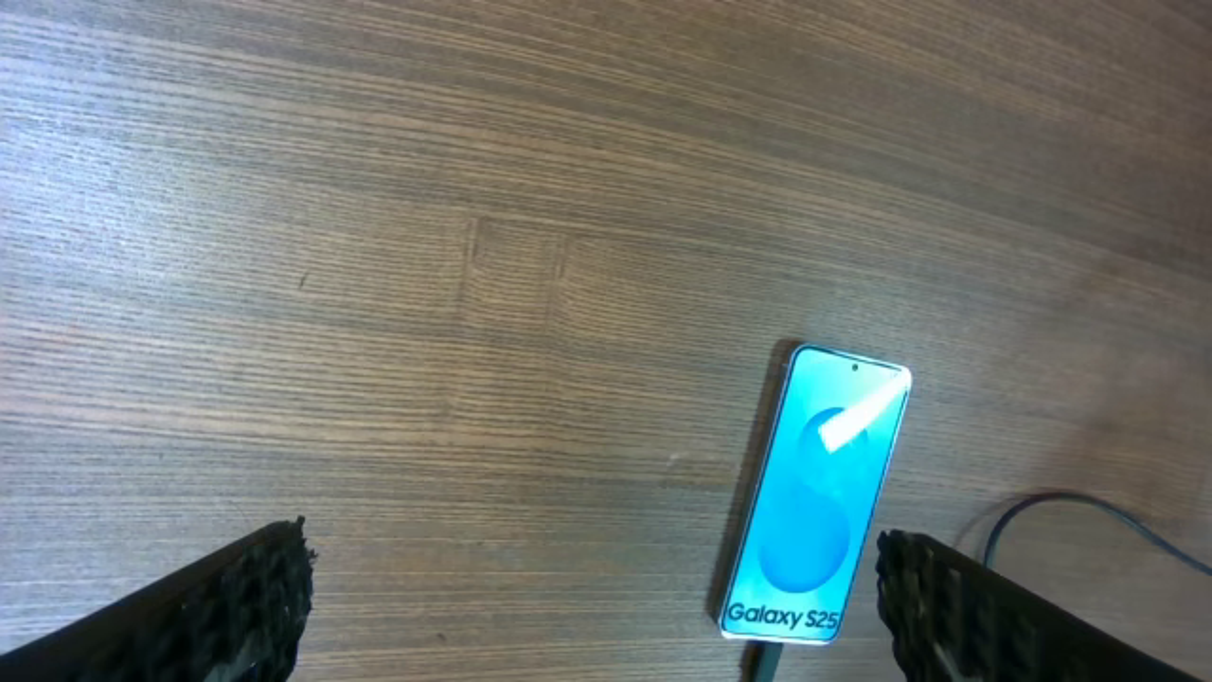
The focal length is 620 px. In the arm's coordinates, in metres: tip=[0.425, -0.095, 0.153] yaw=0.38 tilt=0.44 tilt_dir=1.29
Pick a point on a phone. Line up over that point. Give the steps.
Phone: at (843, 398)
Where the gripper would land: (490, 380)
Offset right in the image ≈ 0.167 m
Offset up in the image ≈ -0.014 m
Image right, in the arm's axes = (cos(yaw), sin(yaw)) = (cos(0.38), sin(0.38)) = (0.929, 0.371)
Image up, in the arm's axes = (-sin(yaw), cos(yaw)) = (-0.371, 0.929)
Move = offset right × image right + offset up × image up = 0.167 × (0.929, 0.371) + (-0.014) × (-0.371, 0.929) = (0.160, 0.049) m
Target = tip + move = (0.425, -0.095) + (0.160, 0.049) = (0.585, -0.046) m
Distance to move = √(0.160² + 0.049²) = 0.167 m
Lined up before moving (within 0.02 m)? 0.167 ≥ 0.02, so no
